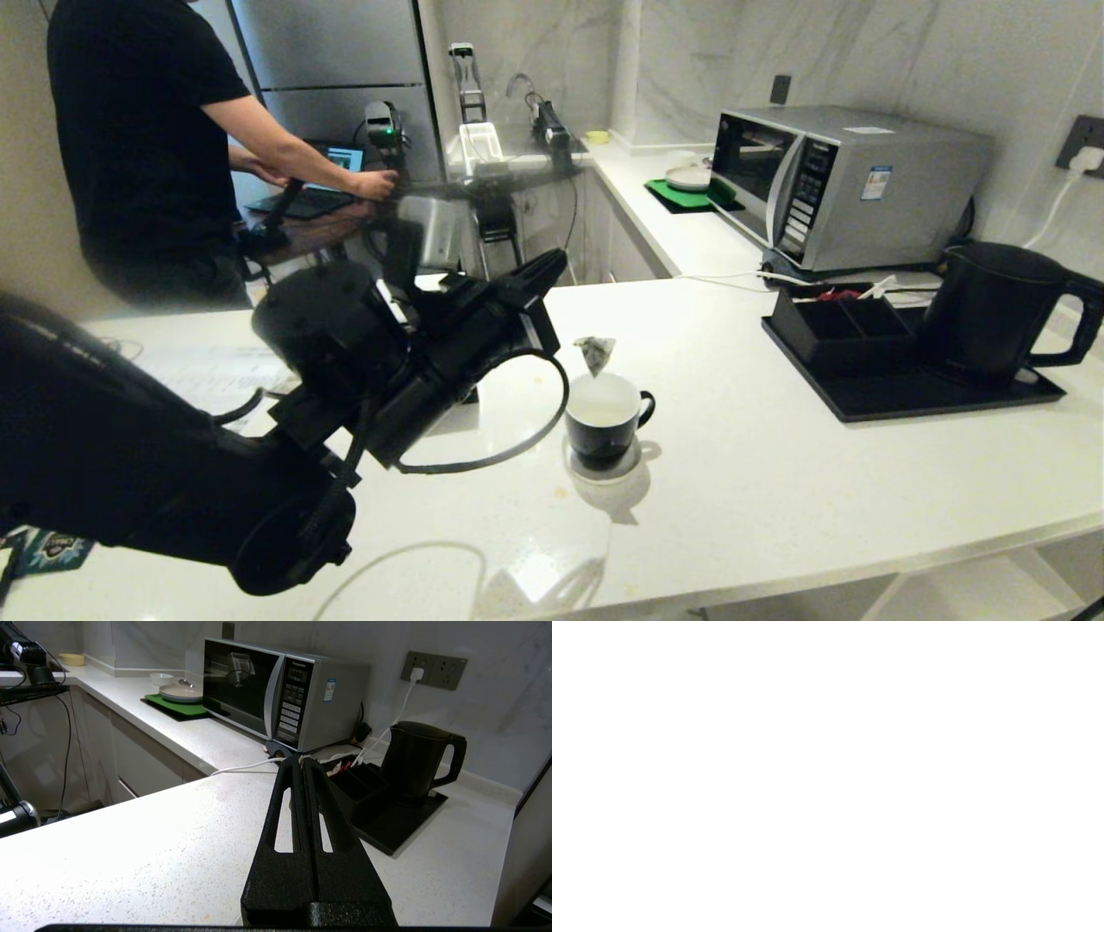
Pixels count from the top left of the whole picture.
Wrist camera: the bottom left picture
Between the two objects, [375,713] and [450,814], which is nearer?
[450,814]

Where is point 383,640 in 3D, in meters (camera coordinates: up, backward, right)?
(0.462, -0.923, 0.348)

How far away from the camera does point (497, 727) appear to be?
805mm

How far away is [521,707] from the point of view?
758 mm

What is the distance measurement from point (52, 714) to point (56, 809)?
0.541 m

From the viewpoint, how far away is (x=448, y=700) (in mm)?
859

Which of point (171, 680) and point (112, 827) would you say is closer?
point (112, 827)

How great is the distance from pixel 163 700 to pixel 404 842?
40.94 inches

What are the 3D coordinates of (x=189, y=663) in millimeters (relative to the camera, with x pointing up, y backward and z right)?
(689, -1640, -512)

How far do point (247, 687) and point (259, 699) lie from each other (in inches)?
2.42

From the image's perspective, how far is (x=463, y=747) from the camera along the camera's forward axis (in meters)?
0.669

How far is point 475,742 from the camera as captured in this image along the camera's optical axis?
2.780 ft

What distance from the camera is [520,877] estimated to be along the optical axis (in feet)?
2.850

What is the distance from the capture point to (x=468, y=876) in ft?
1.708

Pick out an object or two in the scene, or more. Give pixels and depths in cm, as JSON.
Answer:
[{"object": "kettle", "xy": [416, 757], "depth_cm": 66.6}]

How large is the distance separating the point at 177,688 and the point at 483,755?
1181 mm

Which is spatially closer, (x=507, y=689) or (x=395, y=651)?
(x=507, y=689)

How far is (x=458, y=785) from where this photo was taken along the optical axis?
87.8 cm
